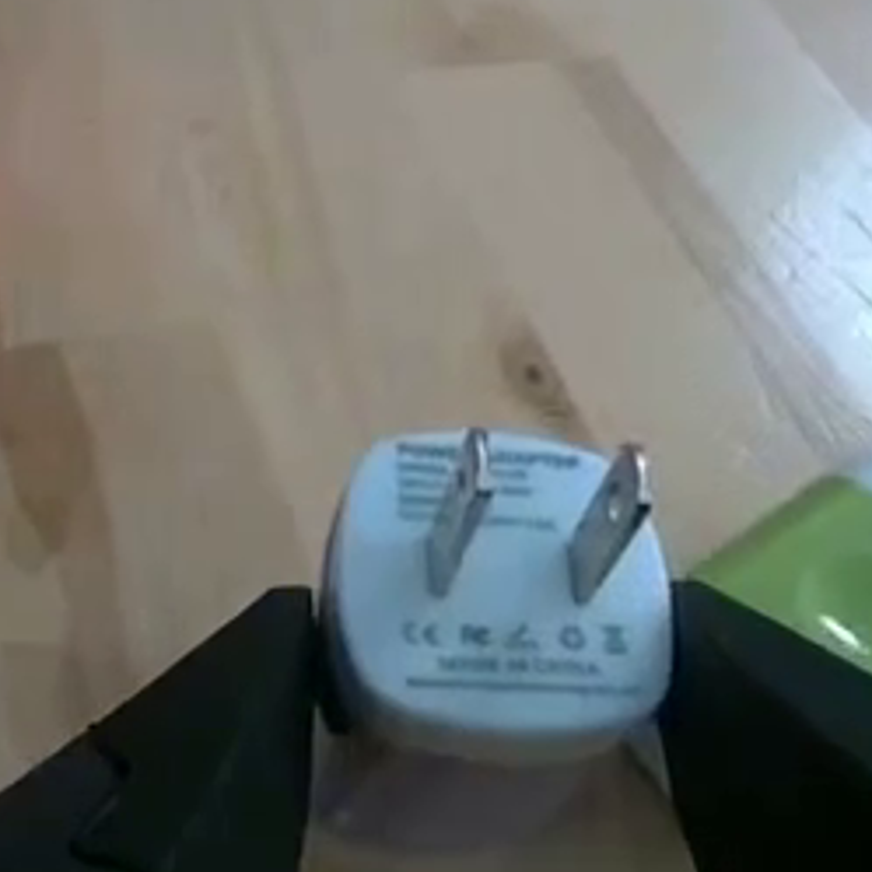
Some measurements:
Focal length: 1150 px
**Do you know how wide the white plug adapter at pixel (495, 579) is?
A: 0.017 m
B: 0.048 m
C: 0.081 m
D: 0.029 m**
D

